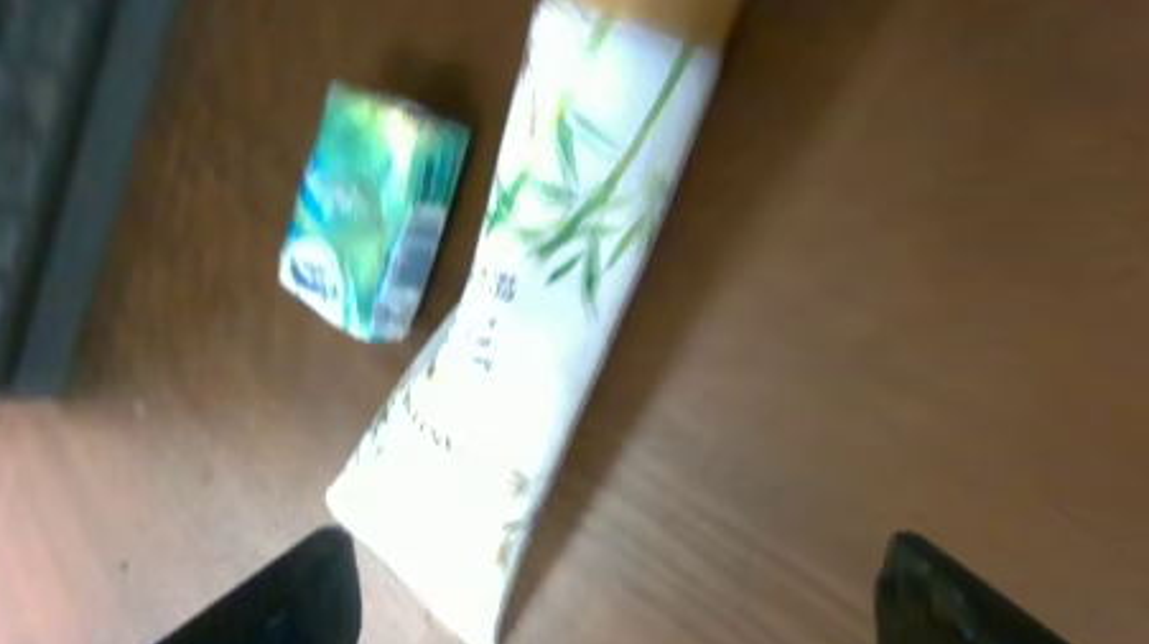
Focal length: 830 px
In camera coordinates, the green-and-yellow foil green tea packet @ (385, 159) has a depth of 27.2 cm.
